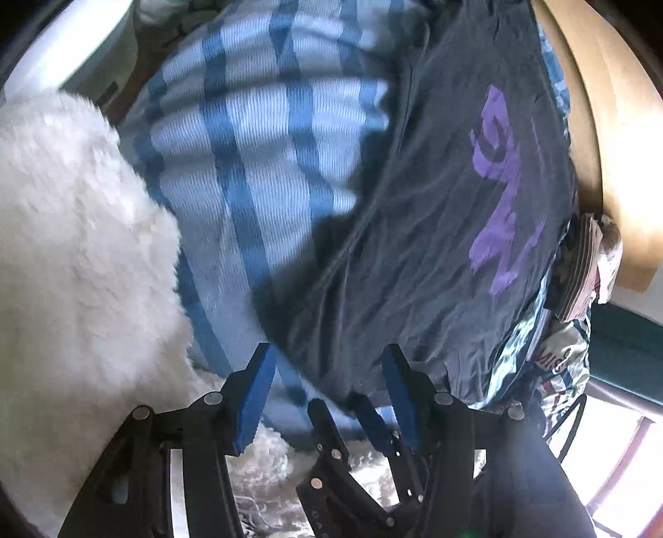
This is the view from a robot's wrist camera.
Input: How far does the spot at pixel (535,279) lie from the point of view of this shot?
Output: 12.5 in
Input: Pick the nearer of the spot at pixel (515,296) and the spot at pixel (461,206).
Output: the spot at pixel (461,206)
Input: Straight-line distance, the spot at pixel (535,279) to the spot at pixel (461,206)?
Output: 10.7 in
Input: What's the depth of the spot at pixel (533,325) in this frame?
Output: 14.5 in
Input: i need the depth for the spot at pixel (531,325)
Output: 14.2 in
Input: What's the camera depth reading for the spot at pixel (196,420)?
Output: 2.4 in
